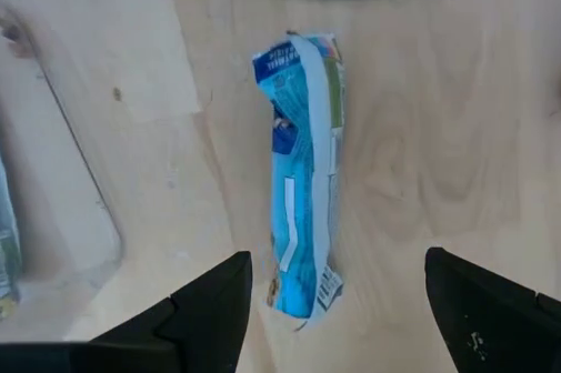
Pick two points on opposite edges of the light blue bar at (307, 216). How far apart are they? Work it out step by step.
Real size ~ 12.1 cm
Edge pixels: (296, 33), (314, 316)
Size in pixels = sqrt((314 - 296)**2 + (316 - 33)**2) = 284 px
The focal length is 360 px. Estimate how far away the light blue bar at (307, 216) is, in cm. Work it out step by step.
Distance = focal length * real size / size in pixels = 360 * 12.1 / 284 = 15.3 cm
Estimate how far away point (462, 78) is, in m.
0.158
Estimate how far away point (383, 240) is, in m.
0.184
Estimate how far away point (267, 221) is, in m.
0.184
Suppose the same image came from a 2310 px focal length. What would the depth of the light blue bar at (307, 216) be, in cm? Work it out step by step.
Distance = focal length * real size / size in pixels = 2310 * 12.1 / 284 = 98.4 cm
